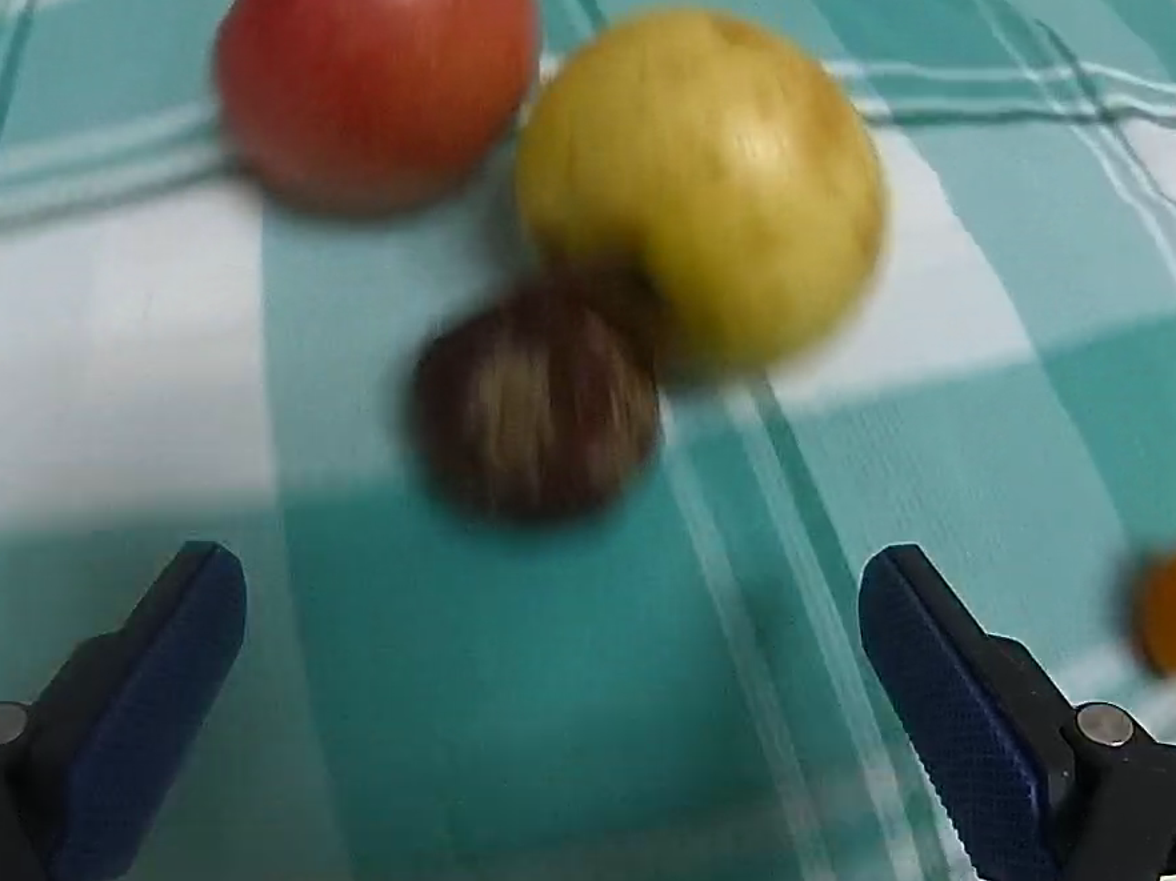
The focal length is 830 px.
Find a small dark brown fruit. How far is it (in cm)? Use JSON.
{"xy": [536, 411], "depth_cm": 12.8}
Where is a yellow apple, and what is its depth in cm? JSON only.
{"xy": [703, 184], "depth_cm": 11.8}
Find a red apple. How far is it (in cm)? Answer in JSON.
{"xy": [376, 51], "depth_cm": 13.6}
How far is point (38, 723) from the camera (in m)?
0.07
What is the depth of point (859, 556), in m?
0.14
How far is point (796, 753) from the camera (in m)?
0.12
